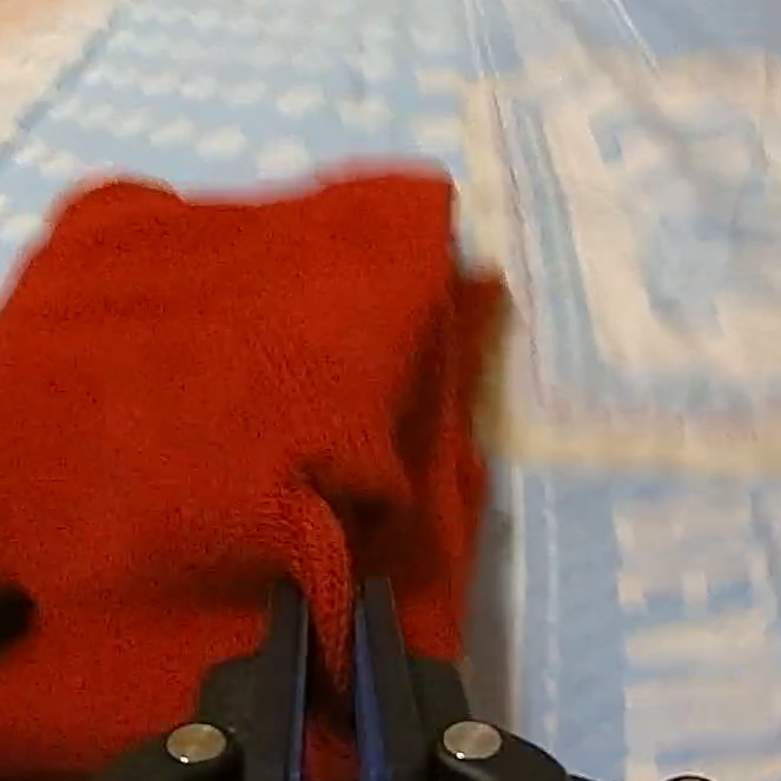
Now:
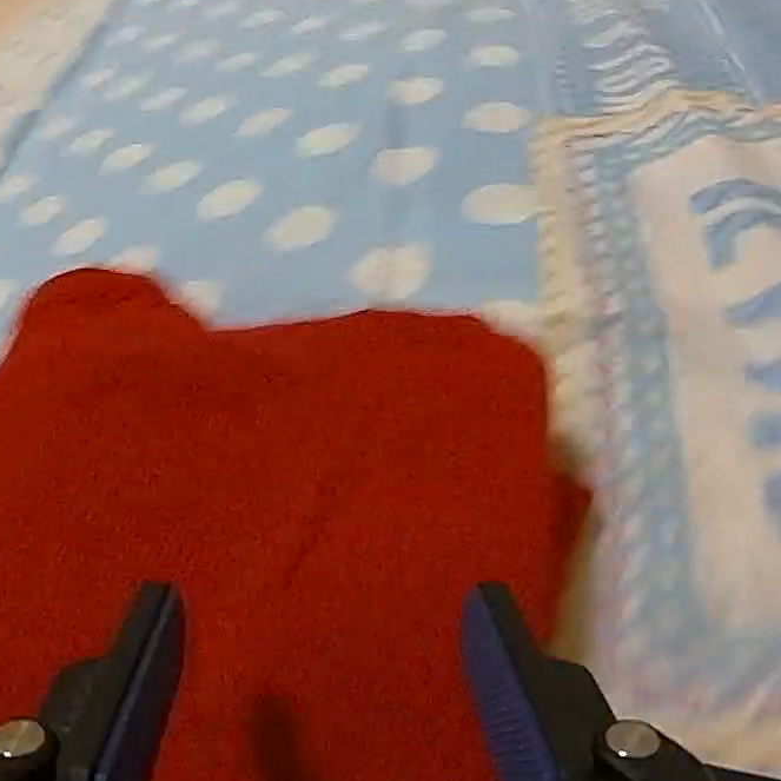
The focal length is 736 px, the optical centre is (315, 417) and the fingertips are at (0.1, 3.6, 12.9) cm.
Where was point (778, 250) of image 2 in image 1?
[659, 151]
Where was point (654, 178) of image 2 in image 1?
[561, 110]
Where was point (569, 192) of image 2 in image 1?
[492, 122]
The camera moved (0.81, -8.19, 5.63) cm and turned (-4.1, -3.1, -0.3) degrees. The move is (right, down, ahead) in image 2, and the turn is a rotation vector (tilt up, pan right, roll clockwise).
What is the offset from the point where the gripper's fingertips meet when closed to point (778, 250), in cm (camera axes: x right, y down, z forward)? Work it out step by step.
Match in image 1: (659, 151)
Lens distortion: too large to triangulate
Depth: about 21.9 cm
Right of the camera: about 16.5 cm
Down from the camera: about -6.0 cm
Offset = (right, down, depth) - fingertips = (16.5, -6.0, 21.9) - (0.1, 3.6, 12.9) = (16.4, -9.6, 9.0) cm
If I closed now, would that point be between the fingertips? no
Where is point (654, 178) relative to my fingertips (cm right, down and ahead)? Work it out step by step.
Match in image 1: (561, 110)
Lens distortion: too large to triangulate
Depth: about 25.6 cm
Right of the camera: about 13.3 cm
Down from the camera: about -9.4 cm
Offset = (right, down, depth) - fingertips = (13.3, -9.4, 25.6) - (0.1, 3.6, 12.9) = (13.2, -13.0, 12.7) cm
If I closed now, would that point be between the fingertips? no
